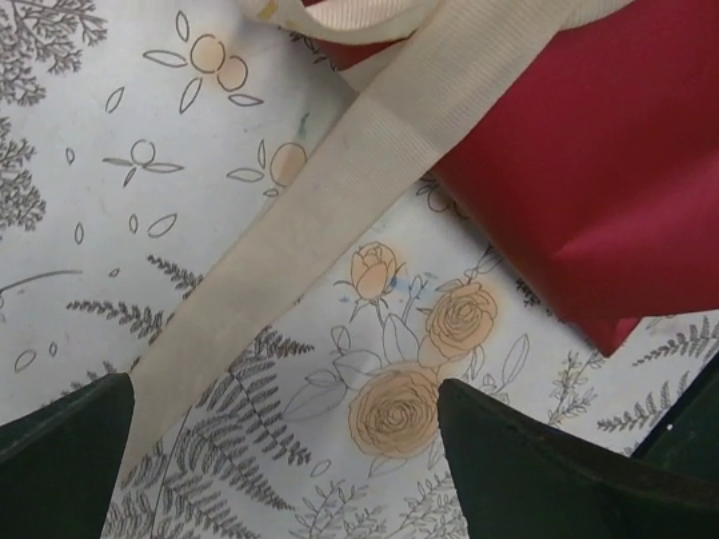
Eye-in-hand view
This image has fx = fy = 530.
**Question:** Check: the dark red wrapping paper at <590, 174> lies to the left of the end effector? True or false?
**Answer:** False

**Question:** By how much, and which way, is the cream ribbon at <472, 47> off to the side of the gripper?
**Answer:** 3.9 centimeters right

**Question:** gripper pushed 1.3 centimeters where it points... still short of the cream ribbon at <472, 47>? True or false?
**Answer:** True

